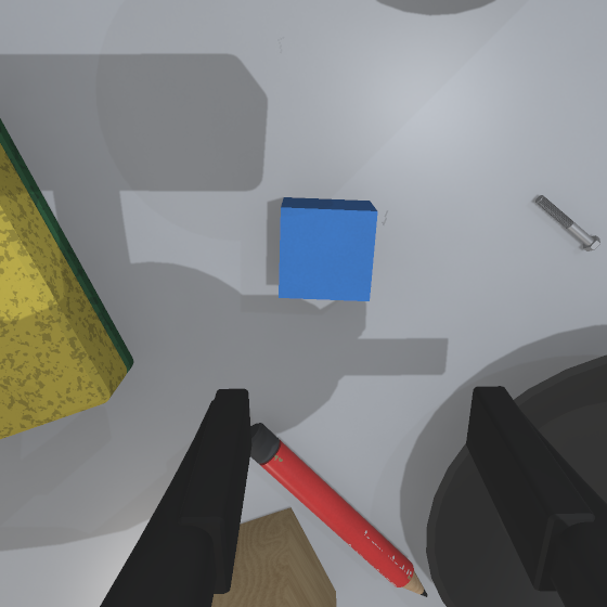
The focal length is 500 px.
1. Tell me whether the marker at 332,508 is closer to the camera than the block at 326,248.
[A] Yes
[B] No
B
2. Taking depth into account, what's the distance between point 70,8 and the marker at 332,508?
[A] 38.9 cm
[B] 18.2 cm
B
3. Give me the depth of the bolt at 569,224.
[A] 8.6 cm
[B] 15.7 cm
B
4. Which is further off, point 584,452 or point 407,129?
[A] point 407,129
[B] point 584,452
B
5. distance point 190,313 and the block at 326,248
[A] 10.8 cm
[B] 5.7 cm
[C] 1.6 cm
[D] 3.0 cm
B
6. Where along the depth axis is point 190,313, counting from the camera?
[A] 68.2 cm
[B] 135.9 cm
[C] 17.2 cm
[D] 34.3 cm
C
